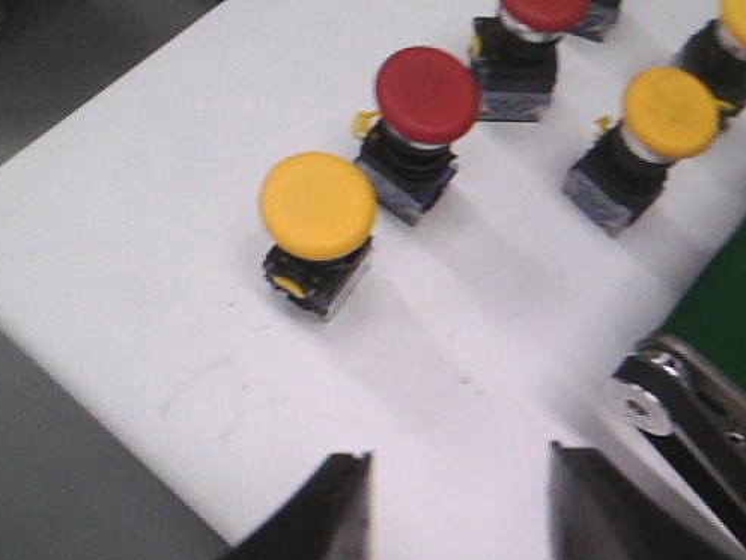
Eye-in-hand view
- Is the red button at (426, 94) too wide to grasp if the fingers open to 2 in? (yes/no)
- no
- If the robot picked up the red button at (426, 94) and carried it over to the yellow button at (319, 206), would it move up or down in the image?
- down
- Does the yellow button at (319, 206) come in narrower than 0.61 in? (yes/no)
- no
